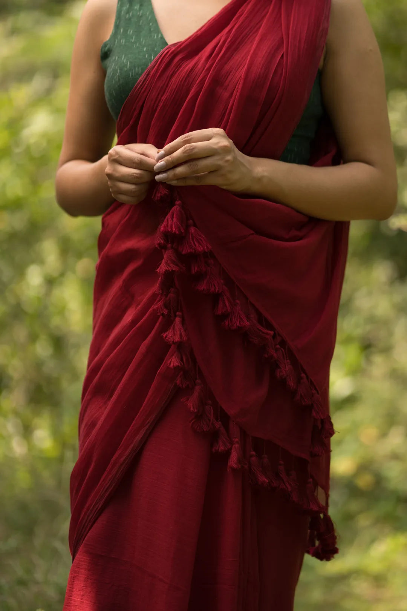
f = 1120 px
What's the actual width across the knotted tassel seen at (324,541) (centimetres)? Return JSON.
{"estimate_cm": 4.3}

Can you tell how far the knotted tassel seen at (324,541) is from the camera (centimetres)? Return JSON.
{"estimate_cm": 173.5}

